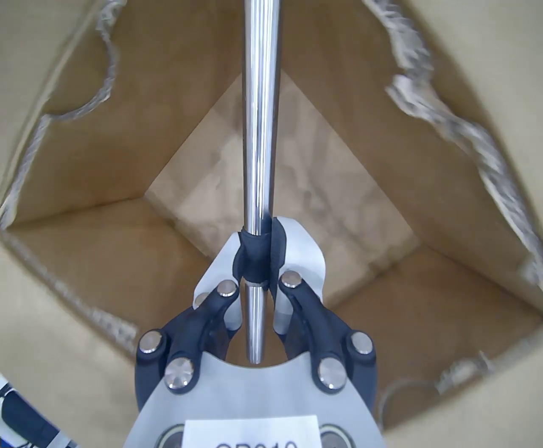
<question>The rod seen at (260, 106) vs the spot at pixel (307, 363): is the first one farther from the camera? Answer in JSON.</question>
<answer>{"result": true}</answer>
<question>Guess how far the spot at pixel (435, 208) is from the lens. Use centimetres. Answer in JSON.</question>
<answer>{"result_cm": 16.4}</answer>
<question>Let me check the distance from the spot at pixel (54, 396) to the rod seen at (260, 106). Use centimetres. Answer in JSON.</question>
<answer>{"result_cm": 25.7}</answer>
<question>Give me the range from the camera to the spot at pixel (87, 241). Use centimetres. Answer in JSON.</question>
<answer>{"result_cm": 16.7}</answer>
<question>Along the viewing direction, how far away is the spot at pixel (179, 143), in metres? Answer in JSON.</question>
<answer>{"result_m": 0.234}</answer>
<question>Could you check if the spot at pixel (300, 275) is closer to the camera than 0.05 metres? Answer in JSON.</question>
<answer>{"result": false}</answer>
